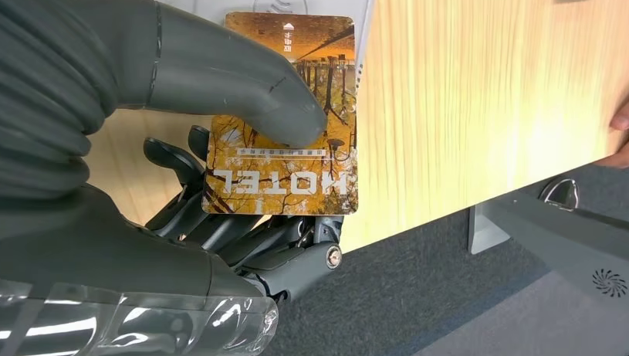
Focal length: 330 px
Can you tell how far the surface at <593, 341> is from the camera, in metres? Round it. 2.4
What's the z-distance of the surface at <447, 239> from the camera, in metres? Round it. 1.5
So how far away from us is the surface at <612, 201> in this picture, in metres? Round it. 2.1
Looking at this photo, what's the depth of the surface at <517, 219>, in metres? Round it. 1.3
Could you check which is nearer to the camera, the surface at <477, 79> or the surface at <106, 162>? surface at <106, 162>
Roughly how far is the surface at <612, 201> from the surface at <343, 6> in the actual scene, in metres? Round it. 2.7
How far does the surface at <517, 219> sit from the surface at <447, 239>, in metres? Round it. 0.3
How far is the surface at <593, 341> located from the surface at <106, 162>, in metres? Round it. 3.3
